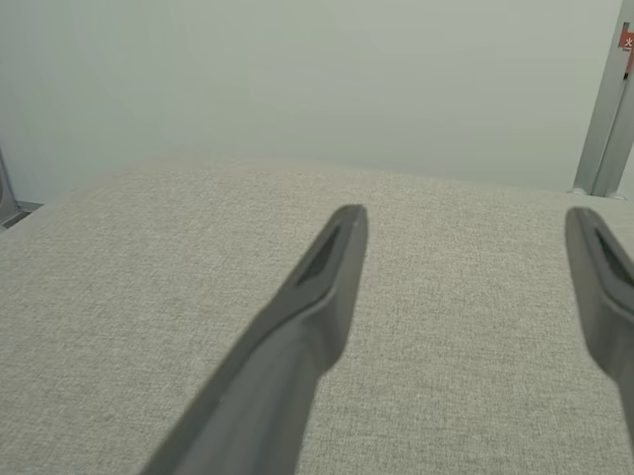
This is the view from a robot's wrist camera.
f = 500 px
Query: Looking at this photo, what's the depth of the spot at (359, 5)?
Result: Approx. 26.8 in
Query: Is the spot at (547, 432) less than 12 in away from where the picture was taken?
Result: Yes
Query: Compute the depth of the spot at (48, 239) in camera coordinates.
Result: Approx. 16.0 in
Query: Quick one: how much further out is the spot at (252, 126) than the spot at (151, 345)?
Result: Approx. 21.0 in
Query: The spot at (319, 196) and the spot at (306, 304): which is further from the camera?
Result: The spot at (319, 196)
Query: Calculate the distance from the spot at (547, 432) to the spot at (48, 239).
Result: Approx. 14.1 in
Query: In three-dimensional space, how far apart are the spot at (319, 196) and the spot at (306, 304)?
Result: Approx. 13.9 in
